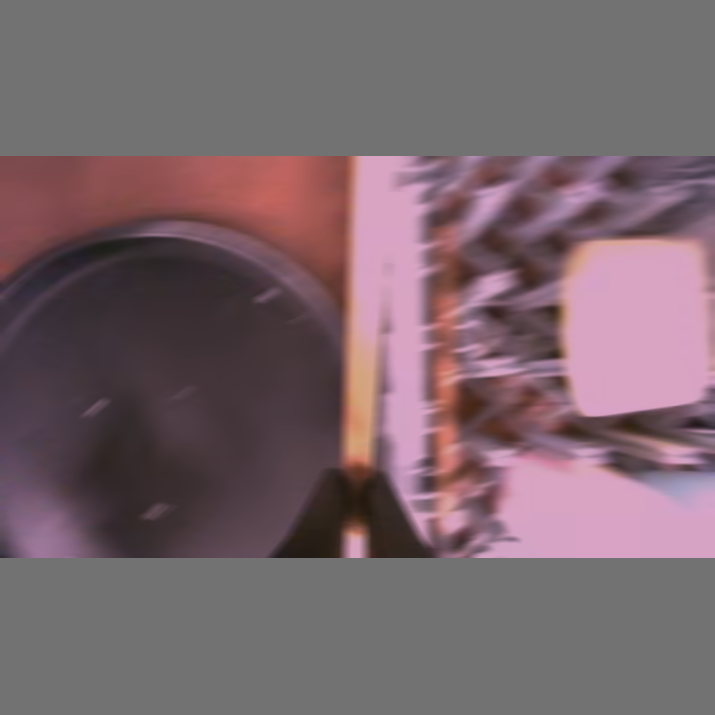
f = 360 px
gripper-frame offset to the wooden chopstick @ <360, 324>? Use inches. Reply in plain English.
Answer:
0.1 inches to the right, 1.8 inches up and 0.0 inches forward in the gripper frame.
